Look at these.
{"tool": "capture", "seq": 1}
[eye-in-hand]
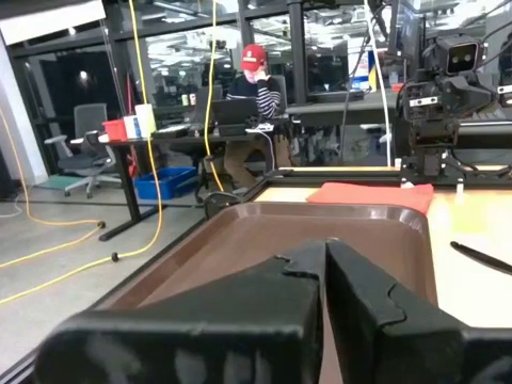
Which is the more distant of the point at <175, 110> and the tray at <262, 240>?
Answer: point at <175, 110>
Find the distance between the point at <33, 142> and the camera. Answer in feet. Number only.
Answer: 12.9
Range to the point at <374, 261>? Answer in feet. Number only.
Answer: 1.5
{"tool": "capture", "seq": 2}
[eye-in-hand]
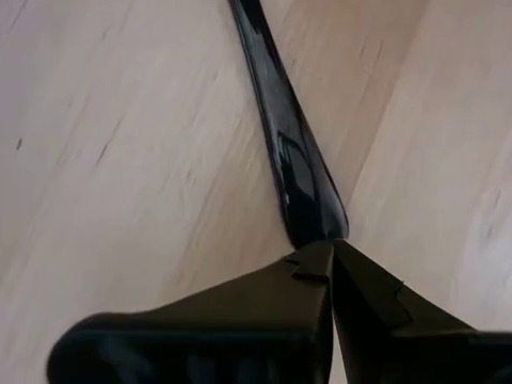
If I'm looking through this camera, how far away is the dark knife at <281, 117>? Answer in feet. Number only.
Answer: 0.4
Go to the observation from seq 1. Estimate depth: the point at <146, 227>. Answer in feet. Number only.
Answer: 8.9
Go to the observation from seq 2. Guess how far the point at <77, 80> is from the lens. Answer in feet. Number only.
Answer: 0.4
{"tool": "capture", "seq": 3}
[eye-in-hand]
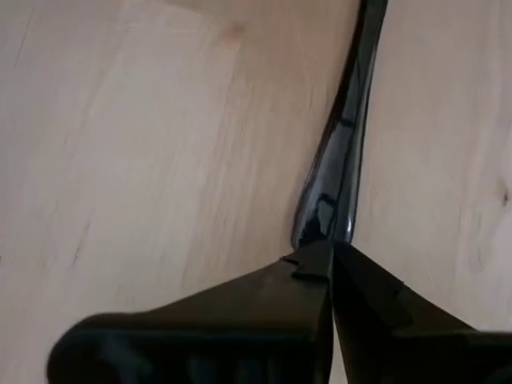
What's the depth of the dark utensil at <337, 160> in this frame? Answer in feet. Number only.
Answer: 0.4
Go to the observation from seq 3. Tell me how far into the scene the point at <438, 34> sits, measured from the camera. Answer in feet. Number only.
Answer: 0.4
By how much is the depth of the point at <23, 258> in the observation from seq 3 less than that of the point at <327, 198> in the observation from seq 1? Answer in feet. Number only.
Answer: 1.8
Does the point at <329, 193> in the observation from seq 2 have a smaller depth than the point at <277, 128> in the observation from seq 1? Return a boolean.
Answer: True
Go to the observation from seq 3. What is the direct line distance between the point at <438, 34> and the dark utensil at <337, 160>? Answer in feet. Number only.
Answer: 0.2
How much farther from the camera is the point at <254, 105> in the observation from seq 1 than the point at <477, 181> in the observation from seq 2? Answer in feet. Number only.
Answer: 6.6
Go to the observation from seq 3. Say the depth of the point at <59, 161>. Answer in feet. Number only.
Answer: 0.4
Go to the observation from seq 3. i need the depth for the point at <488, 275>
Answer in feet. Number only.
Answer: 0.4
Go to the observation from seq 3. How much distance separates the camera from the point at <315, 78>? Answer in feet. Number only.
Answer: 0.4
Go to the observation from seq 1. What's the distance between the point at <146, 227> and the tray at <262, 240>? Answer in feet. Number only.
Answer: 7.6
